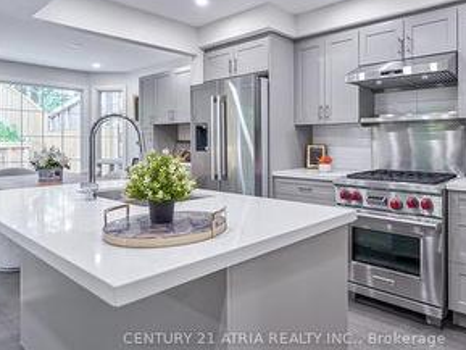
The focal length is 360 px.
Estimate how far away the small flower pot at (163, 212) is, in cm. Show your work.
Endpoints: (149, 211), (174, 211)
Actual size: about 8.9 cm
Size in the image = 174 - 149 = 25 px
Distance = focal length * actual size / size in the image = 360 * 8.9 / 25 = 128.2 cm
